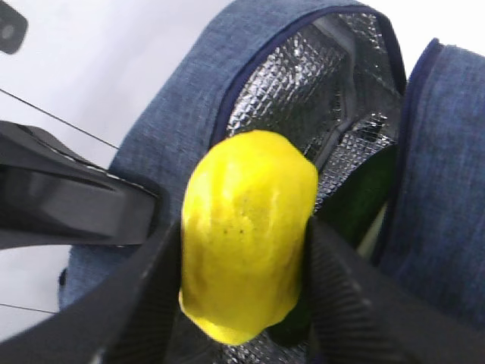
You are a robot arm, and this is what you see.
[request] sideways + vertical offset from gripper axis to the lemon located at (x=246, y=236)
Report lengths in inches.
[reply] right 0.1 inches and up 0.5 inches
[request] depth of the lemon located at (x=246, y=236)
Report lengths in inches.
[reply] approximately 4.0 inches
